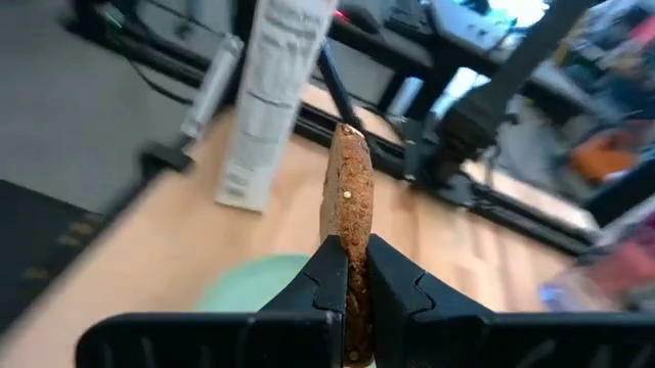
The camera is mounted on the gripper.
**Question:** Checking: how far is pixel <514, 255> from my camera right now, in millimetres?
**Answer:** About 527 millimetres.

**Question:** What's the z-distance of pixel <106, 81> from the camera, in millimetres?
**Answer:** About 1635 millimetres.

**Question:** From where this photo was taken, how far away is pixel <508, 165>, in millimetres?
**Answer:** About 2819 millimetres.

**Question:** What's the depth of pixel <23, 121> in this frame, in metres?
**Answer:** About 1.292 metres.

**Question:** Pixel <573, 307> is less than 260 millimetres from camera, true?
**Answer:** No.

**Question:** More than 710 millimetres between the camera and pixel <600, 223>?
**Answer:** Yes.

